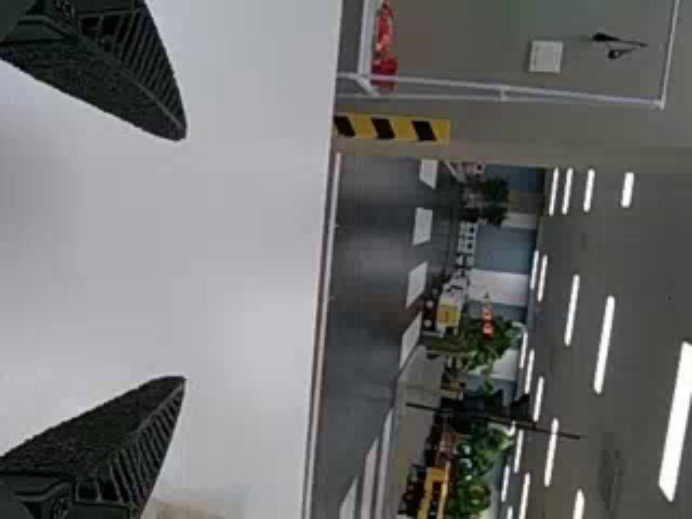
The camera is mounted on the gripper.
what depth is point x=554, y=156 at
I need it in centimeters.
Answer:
225.3 cm from the camera.
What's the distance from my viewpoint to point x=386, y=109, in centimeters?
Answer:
Point x=386, y=109 sits about 212.0 cm away.
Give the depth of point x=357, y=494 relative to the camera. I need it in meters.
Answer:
4.849 m.
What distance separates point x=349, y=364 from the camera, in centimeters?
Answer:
Somewhere near 402.7 cm.
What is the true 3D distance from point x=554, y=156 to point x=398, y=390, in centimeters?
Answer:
My estimate is 491.7 cm.
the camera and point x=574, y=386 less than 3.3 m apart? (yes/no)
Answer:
No.
